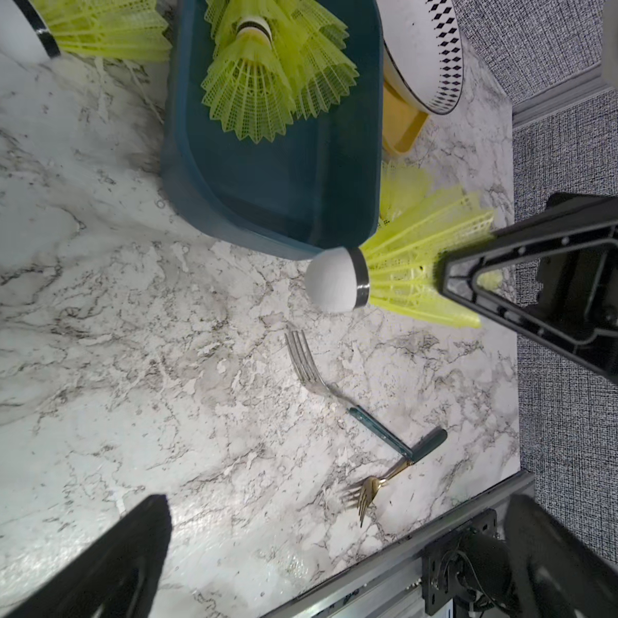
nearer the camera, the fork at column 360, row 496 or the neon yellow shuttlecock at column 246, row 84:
the neon yellow shuttlecock
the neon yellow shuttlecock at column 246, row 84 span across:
5.9 centimetres
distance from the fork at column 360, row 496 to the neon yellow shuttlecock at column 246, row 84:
34.7 centimetres
